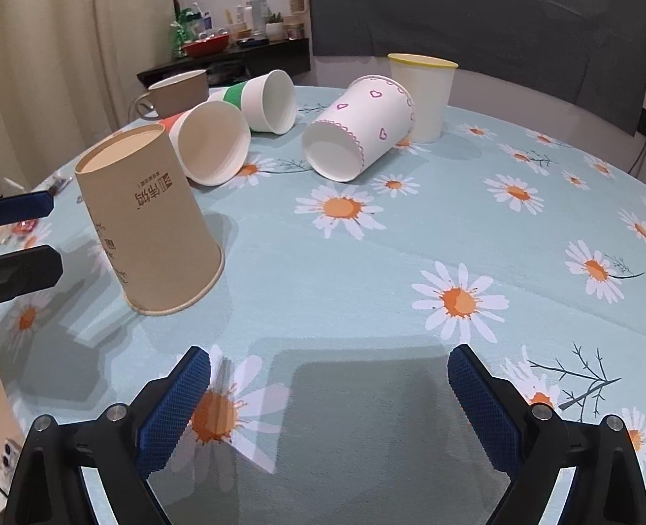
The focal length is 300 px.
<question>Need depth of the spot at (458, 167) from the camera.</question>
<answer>Roughly 25.3 cm.</answer>
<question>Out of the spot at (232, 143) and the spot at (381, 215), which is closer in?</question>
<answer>The spot at (381, 215).</answer>
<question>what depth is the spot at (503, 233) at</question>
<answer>Roughly 18.6 cm.</answer>
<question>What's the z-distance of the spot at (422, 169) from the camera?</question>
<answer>Roughly 24.8 cm.</answer>
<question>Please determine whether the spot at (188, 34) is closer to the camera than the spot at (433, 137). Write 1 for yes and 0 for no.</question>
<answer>0</answer>
